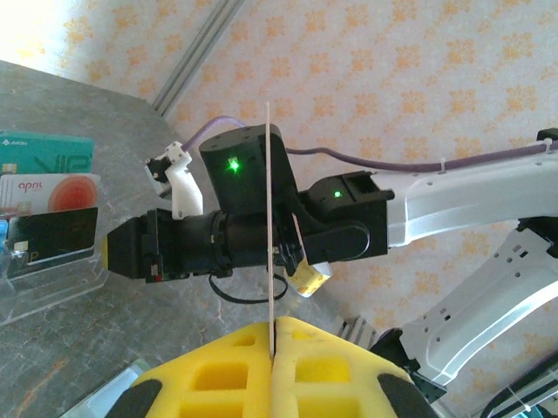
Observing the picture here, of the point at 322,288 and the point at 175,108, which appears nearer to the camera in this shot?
the point at 322,288

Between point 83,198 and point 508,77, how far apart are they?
72.9cm

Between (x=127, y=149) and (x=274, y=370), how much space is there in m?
0.642

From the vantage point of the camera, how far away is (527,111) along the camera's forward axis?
625 mm

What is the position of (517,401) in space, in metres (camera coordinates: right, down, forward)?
(0.450, 0.356, 0.631)

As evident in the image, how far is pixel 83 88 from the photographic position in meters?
0.693

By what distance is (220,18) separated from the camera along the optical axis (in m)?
0.816

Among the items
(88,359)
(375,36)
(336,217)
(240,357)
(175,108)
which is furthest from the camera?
(175,108)

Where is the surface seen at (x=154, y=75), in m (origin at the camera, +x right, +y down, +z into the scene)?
(-0.296, -0.333, 0.842)

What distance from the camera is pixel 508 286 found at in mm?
353

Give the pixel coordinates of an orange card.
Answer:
(268, 217)

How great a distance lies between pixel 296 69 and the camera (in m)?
0.783

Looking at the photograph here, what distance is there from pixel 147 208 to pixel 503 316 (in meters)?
0.489

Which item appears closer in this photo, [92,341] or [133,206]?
[92,341]

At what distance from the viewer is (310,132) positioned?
0.783 metres

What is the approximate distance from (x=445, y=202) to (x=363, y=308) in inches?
21.02

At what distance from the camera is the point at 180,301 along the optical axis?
0.434m

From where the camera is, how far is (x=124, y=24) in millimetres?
687
